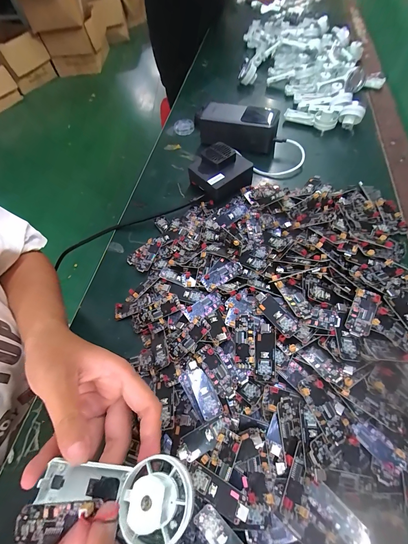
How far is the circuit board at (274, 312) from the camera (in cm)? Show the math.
Endpoints: (257, 294), (295, 333)
True size ≈ 5.3 cm
Size in the image = √((295 − 257)² + (333 − 294)²) = 54 px
Focal length ≈ 240 px
Depth = focal length × true size ÷ size in the image = 240 × 5.3 ÷ 54 = 23.6 cm
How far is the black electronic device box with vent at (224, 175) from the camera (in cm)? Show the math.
Endpoints: (204, 147), (250, 184)
True size ≈ 9.0 cm
Size in the image = √((250 − 204)² + (184 − 147)²) = 59 px
Depth = focal length × true size ÷ size in the image = 240 × 9.0 ÷ 59 = 36.6 cm
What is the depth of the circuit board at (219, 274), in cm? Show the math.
Endpoints: (202, 284), (238, 262)
True size ≈ 4.9 cm
Size in the image = √((238 − 202)² + (284 − 262)²) = 42 px
Depth = focal length × true size ÷ size in the image = 240 × 4.9 ÷ 42 = 28.0 cm
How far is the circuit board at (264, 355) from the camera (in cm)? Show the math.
Endpoints: (265, 322), (265, 381)
True size ≈ 5.5 cm
Size in the image = 381 − 322 = 59 px
Depth = focal length × true size ÷ size in the image = 240 × 5.5 ÷ 59 = 22.4 cm
